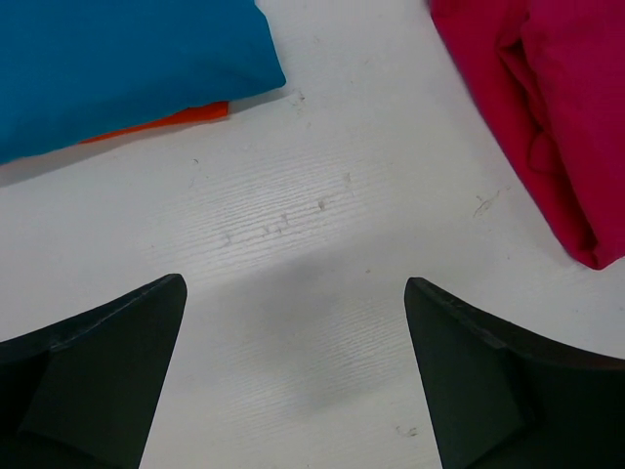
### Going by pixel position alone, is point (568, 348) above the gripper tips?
No.

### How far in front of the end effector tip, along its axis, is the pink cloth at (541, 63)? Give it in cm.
16.6 centimetres.

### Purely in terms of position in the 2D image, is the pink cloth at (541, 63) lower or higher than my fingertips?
Higher.

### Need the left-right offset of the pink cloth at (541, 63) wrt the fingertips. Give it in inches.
Right 6.2 inches.

